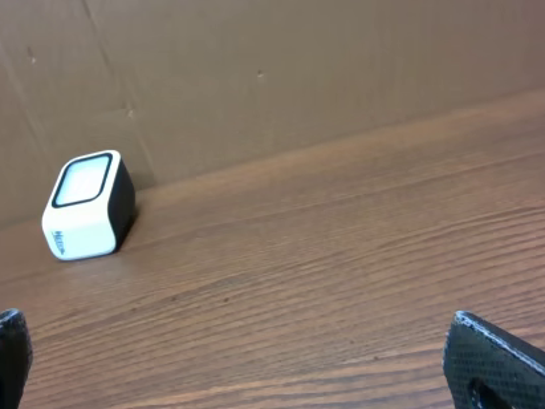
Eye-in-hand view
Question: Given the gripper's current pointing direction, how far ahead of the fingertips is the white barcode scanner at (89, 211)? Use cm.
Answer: About 36.3 centimeters, forward only.

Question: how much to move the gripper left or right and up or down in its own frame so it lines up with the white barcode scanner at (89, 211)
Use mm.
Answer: Go 171 millimeters left and 174 millimeters down.

